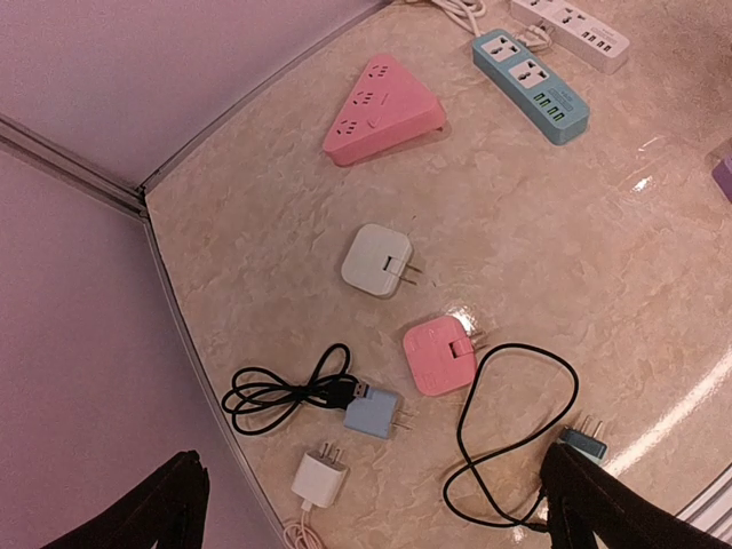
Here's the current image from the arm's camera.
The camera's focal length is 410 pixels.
If the items were listed from top to bottom as they appear in the image, would the pink power strip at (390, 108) come after the pink charger at (438, 345)? Answer in JSON.

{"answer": "no"}

If this picture were rotated 90 degrees clockwise, which of the white charger at (380, 252) or the pink power strip would be further left? Answer in JSON.

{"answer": "the white charger"}

